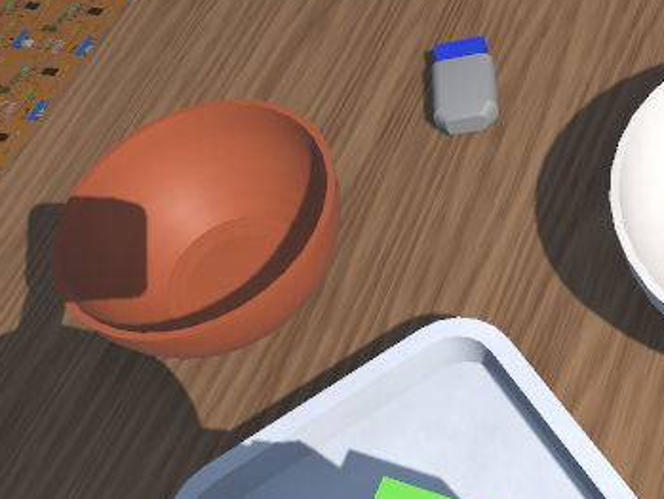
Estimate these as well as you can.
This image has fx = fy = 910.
**How far back from the lens is the spot at (590, 282)? I need it in cm.**
34.4 cm.

**Is the plug at (463, 86) at less than 24 cm from the camera? Reply YES or NO.**
NO.

**What's the length of the vector from the plug at (463, 86) to the spot at (590, 282)? I need it in cm.**
11.4 cm.

**Distance of the spot at (543, 181) relative to the spot at (472, 120)? I need it in cm.**
4.4 cm.

**Range to the spot at (170, 246)? I need it in cm.**
41.1 cm.

**Give me the range from the camera to the spot at (472, 120). I need it in cm.**
40.0 cm.

**The spot at (244, 159) or the spot at (619, 280), which one's closer?**
The spot at (619, 280).

**Compute the depth of the spot at (385, 252) in camera coordinates. I need it in cm.**
38.4 cm.

